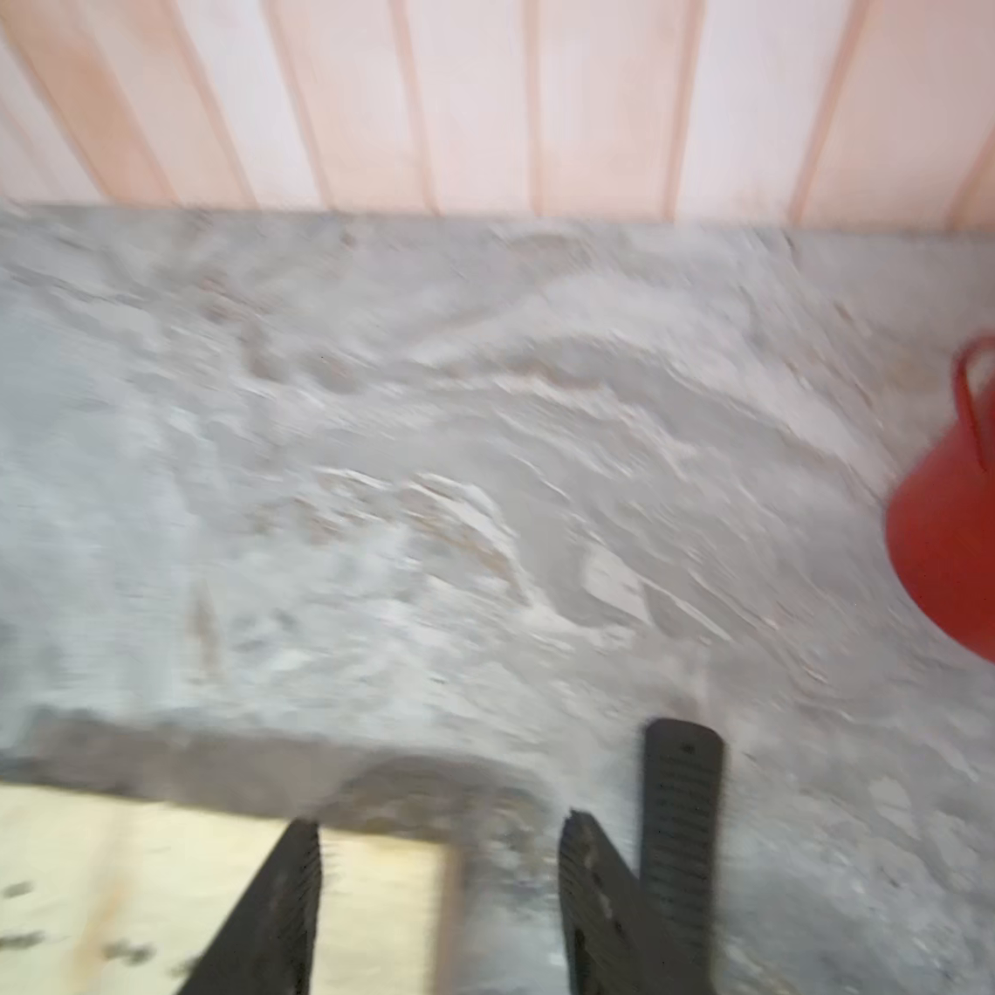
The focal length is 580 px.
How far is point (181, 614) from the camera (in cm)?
28.6
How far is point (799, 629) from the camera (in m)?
0.225
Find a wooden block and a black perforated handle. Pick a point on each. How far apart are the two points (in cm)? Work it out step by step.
Wooden block: at (79, 870), depth ≈ 19.8 cm
Black perforated handle: at (684, 747), depth ≈ 20.0 cm
Offset in the image plane ≈ 20.9 cm
Depth offset = 20.0 − 19.8 = 0.2 cm
Total distance = √(offset in the image plane² + depth offset²) = √(20.9² + 0.2²) = 20.9 cm
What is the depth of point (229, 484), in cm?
32.0
